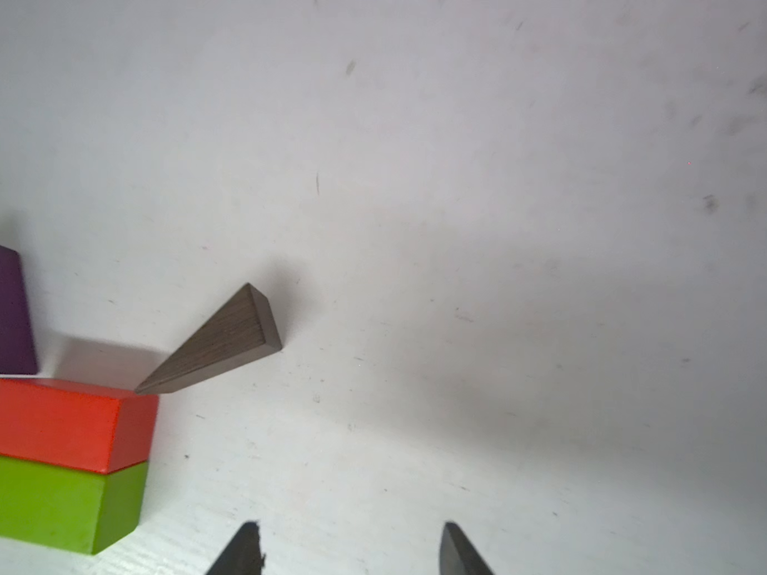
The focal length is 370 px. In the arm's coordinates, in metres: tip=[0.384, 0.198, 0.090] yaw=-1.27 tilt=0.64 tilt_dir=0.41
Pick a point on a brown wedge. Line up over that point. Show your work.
Brown wedge: pixel (220, 346)
Going straight down, the gripper lands at: (355, 479)
Error right in the picture ≈ -0.056 m
Error up in the picture ≈ 0.054 m
Picture right, in the arm's axes = (cos(yaw), sin(yaw)) = (cos(-1.27), sin(-1.27)) = (0.296, -0.955)
Picture up, in the arm's axes = (-sin(yaw), cos(yaw)) = (0.955, 0.296)
Move = error right * picture right + error up * picture up = -0.056 * (0.296, -0.955) + 0.054 * (0.955, 0.296) = (0.035, 0.069) m
Goal = tip + move = (0.384, 0.198) + (0.035, 0.069) = (0.419, 0.267) m
Distance to move = sqrt(0.035^2 + 0.069^2) = 0.077 m
Lined up before the move (within 0.02 m)? 0.077 >= 0.02, so no
